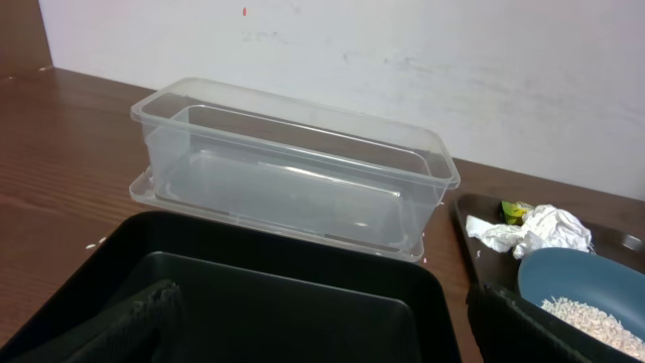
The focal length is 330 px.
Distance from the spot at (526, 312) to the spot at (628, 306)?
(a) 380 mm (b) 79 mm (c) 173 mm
a
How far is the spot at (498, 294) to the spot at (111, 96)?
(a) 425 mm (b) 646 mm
b
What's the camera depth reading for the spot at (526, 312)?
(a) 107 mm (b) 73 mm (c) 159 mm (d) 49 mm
b
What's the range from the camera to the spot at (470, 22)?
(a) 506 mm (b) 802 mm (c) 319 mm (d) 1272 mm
a
